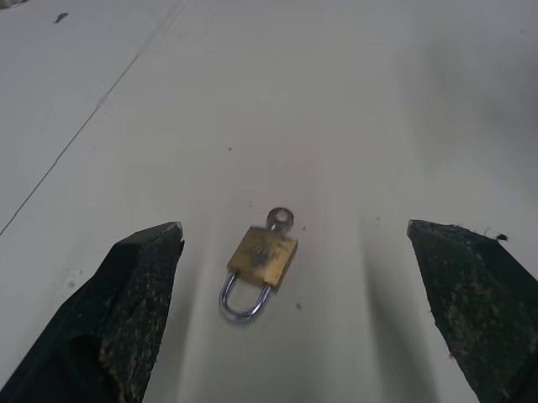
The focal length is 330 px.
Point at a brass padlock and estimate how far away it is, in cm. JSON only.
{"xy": [261, 260], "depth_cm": 14.2}
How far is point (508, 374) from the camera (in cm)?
6.2
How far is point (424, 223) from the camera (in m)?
0.096
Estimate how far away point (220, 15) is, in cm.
33.0
